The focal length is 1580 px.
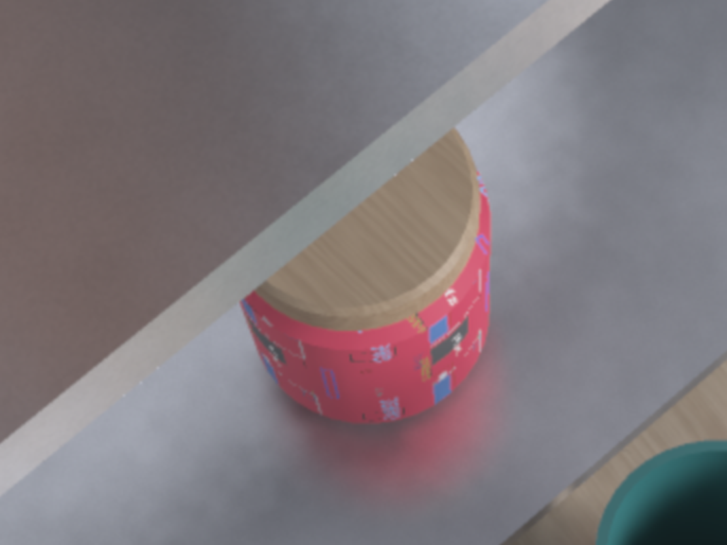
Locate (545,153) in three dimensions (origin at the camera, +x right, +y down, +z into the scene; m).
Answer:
(0.062, -0.041, 0.559)

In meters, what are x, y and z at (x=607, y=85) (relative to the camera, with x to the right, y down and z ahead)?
(0.084, -0.065, 0.568)

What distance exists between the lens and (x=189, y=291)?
0.209 metres

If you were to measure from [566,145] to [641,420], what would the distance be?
10.2cm

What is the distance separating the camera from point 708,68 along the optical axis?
567 mm

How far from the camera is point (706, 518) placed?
1.543ft

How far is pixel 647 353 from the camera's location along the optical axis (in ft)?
1.734

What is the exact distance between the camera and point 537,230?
1.798 ft

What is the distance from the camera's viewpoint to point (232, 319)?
0.543m

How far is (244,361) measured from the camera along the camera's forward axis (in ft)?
1.759

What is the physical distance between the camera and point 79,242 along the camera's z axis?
212 millimetres

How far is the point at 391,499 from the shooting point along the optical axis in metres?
0.514

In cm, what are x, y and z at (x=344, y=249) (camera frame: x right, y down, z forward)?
(-0.5, -0.7, 44.5)
